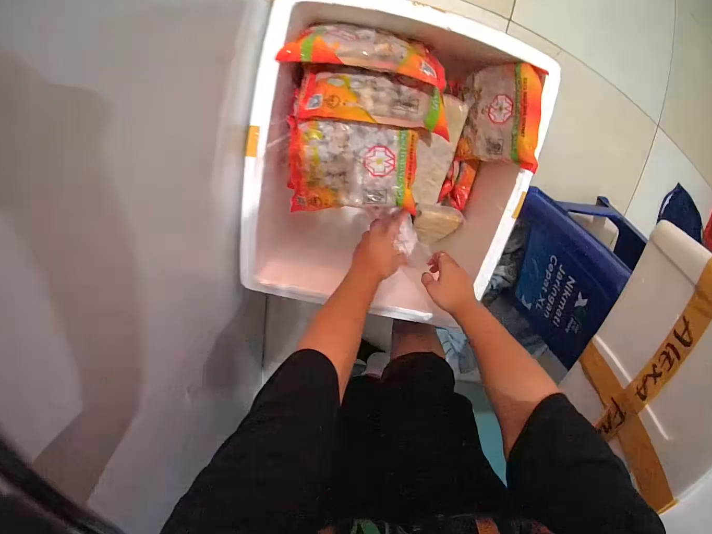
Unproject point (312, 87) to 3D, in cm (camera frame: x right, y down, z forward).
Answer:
(-6.5, -27.0, 42.4)

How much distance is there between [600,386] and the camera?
0.370 meters

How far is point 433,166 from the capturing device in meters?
0.545

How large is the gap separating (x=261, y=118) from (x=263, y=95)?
0.113 feet

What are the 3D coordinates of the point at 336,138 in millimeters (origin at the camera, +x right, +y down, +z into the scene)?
(-30, -204, 480)

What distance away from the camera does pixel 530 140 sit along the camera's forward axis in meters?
0.376

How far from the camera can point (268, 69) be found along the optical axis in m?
0.370

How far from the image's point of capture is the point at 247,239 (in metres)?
0.508

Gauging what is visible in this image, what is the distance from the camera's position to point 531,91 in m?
0.355

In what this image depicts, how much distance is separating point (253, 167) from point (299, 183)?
10.0 centimetres

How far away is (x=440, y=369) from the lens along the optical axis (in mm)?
602

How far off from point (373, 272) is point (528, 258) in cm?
51.7

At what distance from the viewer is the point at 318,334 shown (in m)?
0.379

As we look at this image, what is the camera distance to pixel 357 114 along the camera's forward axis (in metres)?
0.415

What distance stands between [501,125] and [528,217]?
0.433 m

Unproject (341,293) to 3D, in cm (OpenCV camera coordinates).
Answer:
(-2.0, 3.7, 43.9)
